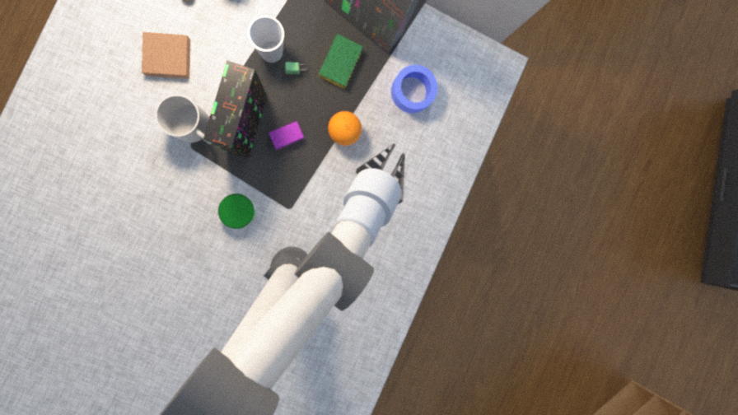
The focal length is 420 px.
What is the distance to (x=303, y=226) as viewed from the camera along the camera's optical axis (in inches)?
41.40

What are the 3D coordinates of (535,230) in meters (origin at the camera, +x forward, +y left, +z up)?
(1.814, -0.721, -0.101)

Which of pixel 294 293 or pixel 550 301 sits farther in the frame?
pixel 550 301

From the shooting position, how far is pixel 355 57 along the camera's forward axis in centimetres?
103.3

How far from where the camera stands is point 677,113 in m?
1.890

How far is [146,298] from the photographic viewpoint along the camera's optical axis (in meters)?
1.007

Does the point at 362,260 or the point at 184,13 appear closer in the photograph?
the point at 362,260

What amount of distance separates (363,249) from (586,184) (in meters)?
1.580

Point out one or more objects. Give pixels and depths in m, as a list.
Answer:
- cup (267,37): 1.010 m
- box (236,110): 0.823 m

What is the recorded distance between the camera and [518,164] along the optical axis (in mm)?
1800

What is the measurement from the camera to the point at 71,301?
98.7 centimetres

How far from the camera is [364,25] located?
3.315 feet

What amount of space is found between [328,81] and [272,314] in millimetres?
724

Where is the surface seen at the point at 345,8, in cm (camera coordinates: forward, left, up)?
(100.2, 5.6, 47.5)

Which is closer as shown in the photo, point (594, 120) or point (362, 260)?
point (362, 260)

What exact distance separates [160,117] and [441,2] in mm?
1004

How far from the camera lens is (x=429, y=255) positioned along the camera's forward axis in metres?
1.093

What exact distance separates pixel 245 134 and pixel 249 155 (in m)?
0.113
